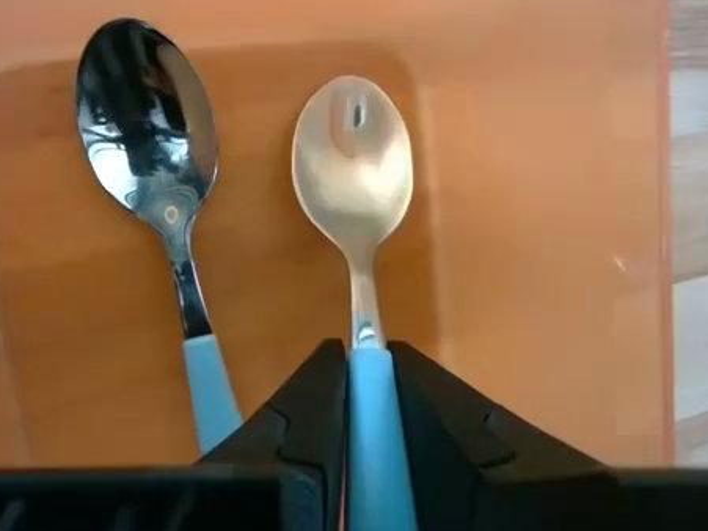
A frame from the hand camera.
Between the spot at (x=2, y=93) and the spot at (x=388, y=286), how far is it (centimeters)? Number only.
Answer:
10.2
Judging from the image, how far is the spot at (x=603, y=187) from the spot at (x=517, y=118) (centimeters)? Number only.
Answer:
3.3
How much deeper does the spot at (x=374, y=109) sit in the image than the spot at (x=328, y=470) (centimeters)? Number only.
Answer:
5.7
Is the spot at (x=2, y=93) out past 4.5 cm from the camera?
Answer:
Yes
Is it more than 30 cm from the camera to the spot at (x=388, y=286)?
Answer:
No
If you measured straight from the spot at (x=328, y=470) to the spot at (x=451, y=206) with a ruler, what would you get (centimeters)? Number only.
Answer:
9.1
